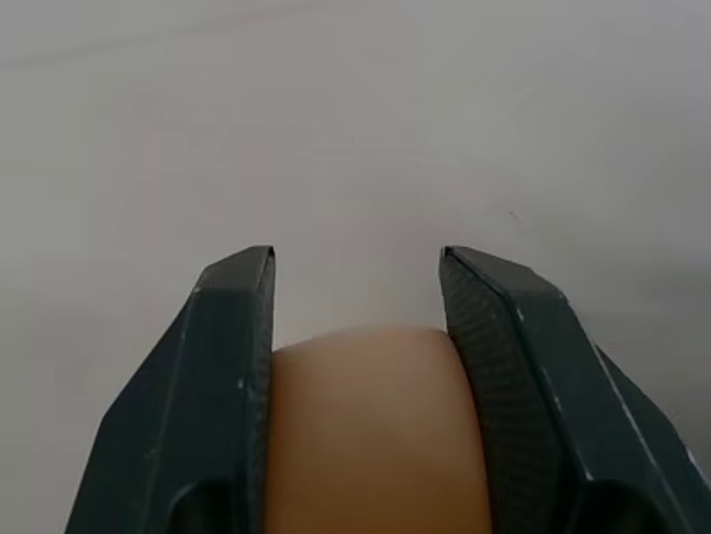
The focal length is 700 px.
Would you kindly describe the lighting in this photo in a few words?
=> Rather dim and soft
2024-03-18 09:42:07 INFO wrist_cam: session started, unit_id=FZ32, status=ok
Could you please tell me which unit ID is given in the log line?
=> The unit ID in the log line is FZ32.
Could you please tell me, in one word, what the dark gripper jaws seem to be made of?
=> Plastic
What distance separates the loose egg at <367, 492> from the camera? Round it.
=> 0.07 m
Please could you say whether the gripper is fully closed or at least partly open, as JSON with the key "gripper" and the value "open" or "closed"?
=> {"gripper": "open"}
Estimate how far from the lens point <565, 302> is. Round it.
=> 0.08 m
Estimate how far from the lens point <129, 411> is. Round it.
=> 0.07 m
